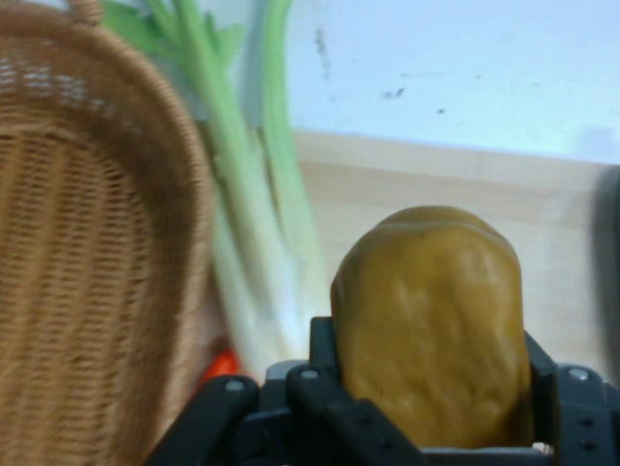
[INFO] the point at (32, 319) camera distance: 35.4 cm
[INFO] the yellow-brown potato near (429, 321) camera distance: 14.2 cm
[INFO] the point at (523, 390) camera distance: 14.0 cm
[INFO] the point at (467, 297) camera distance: 14.1 cm
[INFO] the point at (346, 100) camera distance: 42.2 cm
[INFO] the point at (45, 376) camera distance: 34.6 cm
